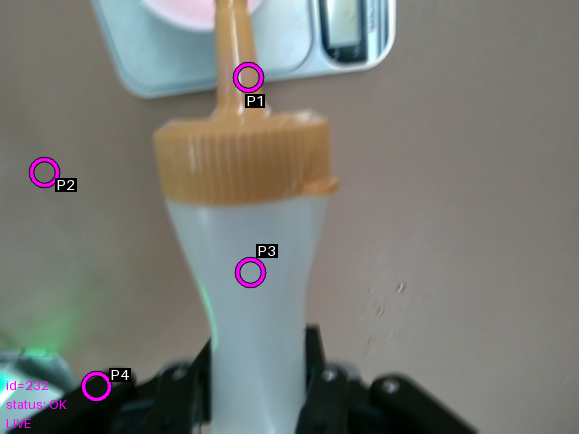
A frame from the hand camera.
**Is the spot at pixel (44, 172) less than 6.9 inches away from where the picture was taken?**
no

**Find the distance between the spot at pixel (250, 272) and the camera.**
3.5 inches

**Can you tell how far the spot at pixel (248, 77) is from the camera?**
3.5 inches

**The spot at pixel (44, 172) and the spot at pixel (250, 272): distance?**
13.6 inches

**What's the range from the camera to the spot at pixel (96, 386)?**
4.2 inches

